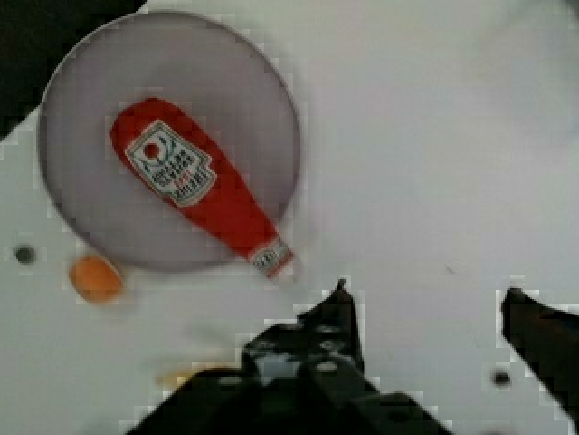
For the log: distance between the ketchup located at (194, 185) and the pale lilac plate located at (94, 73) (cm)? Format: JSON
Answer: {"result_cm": 12.6}
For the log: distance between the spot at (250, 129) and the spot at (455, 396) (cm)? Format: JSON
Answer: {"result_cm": 30.5}
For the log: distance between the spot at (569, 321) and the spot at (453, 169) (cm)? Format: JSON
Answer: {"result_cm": 37.4}
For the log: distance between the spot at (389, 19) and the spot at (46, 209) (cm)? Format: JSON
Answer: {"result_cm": 35.4}
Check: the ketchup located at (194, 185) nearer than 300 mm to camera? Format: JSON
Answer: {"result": false}
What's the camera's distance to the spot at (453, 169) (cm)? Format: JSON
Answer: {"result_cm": 50.4}
